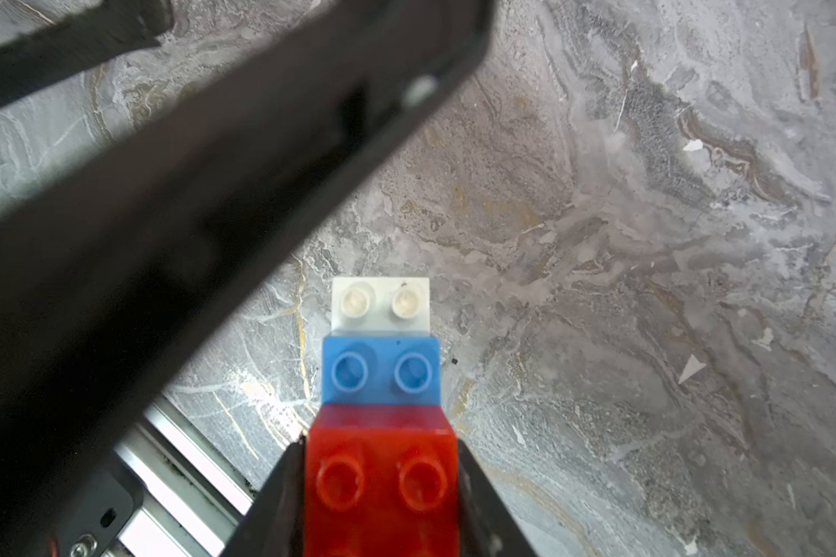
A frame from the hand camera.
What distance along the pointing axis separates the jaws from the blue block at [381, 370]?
0.7 centimeters
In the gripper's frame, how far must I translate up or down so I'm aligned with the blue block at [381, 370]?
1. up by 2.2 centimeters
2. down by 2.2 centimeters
1
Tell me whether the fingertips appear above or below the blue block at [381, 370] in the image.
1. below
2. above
1
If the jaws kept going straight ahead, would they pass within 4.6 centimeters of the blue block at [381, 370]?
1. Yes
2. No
1
